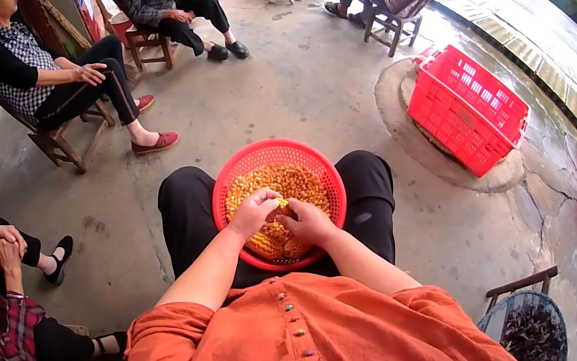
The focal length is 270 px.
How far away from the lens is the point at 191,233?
53.4 cm

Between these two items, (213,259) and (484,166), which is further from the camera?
(484,166)

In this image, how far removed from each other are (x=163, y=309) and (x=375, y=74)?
1735 millimetres

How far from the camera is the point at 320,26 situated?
195.8 cm

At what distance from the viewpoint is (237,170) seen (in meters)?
0.675

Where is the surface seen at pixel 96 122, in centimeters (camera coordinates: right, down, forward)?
(-106.3, -29.1, 121.6)

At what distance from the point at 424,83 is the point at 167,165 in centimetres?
128.7

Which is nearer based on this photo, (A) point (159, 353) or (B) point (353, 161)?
(A) point (159, 353)

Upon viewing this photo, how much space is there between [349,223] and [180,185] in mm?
386

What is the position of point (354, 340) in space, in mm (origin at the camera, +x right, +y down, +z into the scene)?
(81, 190, 277)

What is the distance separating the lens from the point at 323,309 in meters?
0.355

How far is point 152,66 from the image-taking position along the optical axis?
1557mm

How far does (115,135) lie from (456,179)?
72.24 inches

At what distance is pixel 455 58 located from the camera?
4.086 feet

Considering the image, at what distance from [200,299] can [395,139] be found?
1.225 m

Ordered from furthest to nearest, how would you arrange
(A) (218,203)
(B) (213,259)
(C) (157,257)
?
(C) (157,257)
(A) (218,203)
(B) (213,259)

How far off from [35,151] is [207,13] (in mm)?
1412

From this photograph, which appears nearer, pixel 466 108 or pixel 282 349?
pixel 282 349

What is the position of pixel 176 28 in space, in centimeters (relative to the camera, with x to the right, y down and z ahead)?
(-62.4, -84.7, 126.5)

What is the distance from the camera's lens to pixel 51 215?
3.251 ft

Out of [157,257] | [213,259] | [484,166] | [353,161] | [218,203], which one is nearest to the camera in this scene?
[213,259]

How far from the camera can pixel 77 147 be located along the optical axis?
47.43 inches

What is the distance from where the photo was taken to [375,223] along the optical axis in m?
0.585
